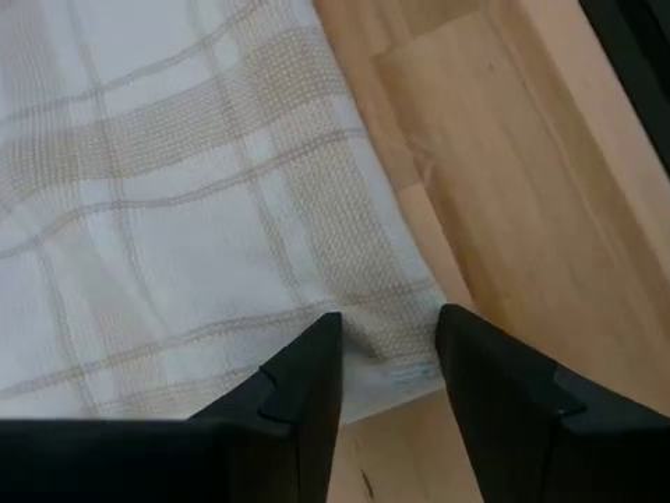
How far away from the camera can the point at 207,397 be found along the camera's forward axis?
0.119m

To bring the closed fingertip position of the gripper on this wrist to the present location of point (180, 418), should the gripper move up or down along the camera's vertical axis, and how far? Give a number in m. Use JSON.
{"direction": "down", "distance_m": 0.025}

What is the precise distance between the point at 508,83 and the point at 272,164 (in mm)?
65

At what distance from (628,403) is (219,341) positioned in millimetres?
93

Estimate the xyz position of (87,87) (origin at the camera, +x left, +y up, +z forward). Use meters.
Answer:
(0.075, 0.050, 0.139)

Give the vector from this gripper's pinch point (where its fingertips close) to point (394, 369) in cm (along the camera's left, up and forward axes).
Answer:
(-0.1, -0.9, 0.1)

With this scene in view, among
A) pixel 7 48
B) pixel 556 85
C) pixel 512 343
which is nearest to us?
pixel 512 343

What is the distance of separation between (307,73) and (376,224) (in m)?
0.046

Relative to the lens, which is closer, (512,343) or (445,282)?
(512,343)

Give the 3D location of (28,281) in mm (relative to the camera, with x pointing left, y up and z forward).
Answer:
(91, -9, 135)

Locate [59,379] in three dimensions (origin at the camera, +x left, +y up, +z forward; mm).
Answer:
(78, -36, 129)

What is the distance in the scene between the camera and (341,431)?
0.372 feet

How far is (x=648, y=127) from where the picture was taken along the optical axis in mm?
107

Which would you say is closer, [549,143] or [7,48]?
[549,143]

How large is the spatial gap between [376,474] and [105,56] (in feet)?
0.465

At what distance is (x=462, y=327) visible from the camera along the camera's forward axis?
0.310 feet

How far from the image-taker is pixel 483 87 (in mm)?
115

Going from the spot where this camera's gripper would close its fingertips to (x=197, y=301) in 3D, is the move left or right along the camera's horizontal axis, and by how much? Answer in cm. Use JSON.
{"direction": "left", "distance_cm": 5.1}

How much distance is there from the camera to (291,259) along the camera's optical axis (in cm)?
11.8

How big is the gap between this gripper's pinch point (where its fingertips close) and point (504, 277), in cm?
3.1

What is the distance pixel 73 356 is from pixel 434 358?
10.0cm

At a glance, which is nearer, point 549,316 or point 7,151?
point 549,316

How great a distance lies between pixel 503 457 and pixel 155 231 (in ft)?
0.339

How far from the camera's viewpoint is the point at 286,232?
0.119 meters

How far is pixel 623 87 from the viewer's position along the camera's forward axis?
4.29 inches

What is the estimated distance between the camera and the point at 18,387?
0.430ft

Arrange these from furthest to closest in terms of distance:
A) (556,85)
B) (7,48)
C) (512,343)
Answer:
(7,48) → (556,85) → (512,343)
